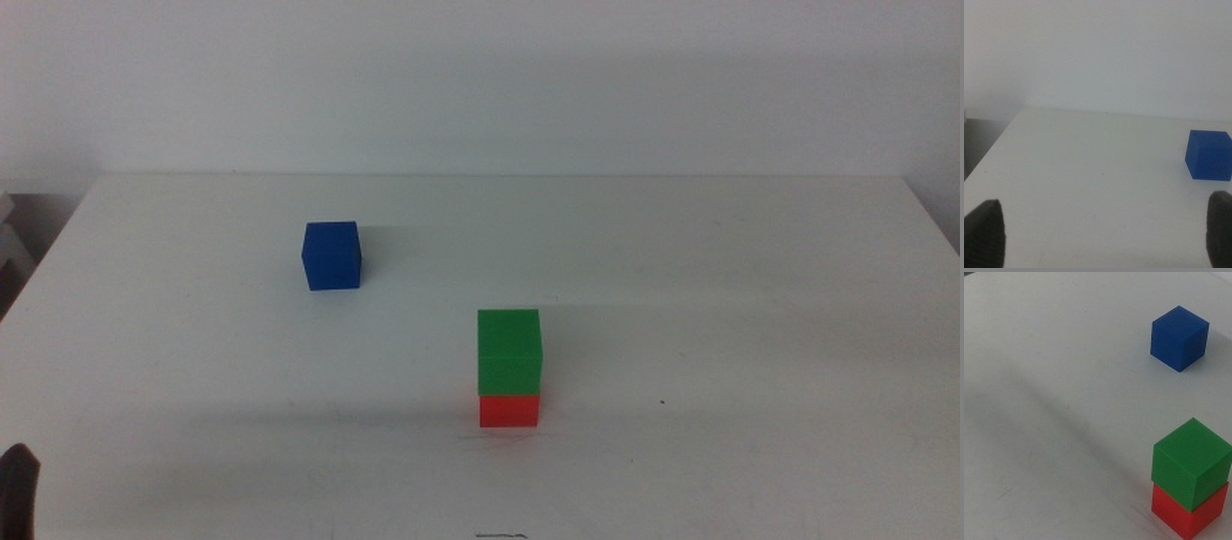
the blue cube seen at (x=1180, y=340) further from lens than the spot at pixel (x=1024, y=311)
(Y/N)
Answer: N.
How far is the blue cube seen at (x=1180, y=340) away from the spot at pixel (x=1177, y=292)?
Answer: Roughly 16.4 cm.
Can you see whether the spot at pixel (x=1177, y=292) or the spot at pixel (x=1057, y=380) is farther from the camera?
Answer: The spot at pixel (x=1177, y=292).
